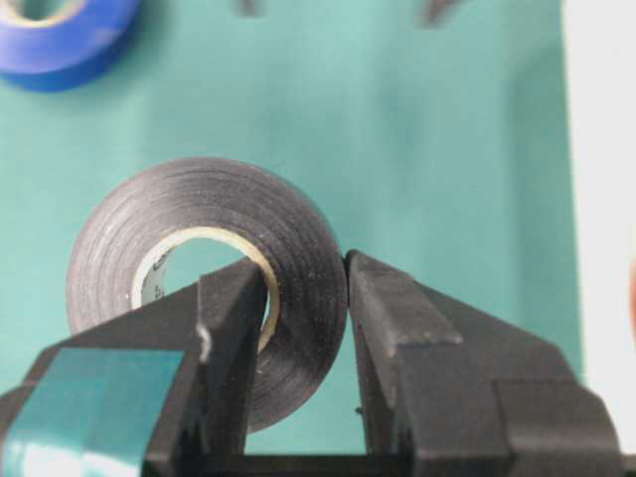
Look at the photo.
> Report the depth difference of the point at <317, 106> with respect to the point at <125, 381>. I need it in mm. Tell me briefly.
186mm behind.
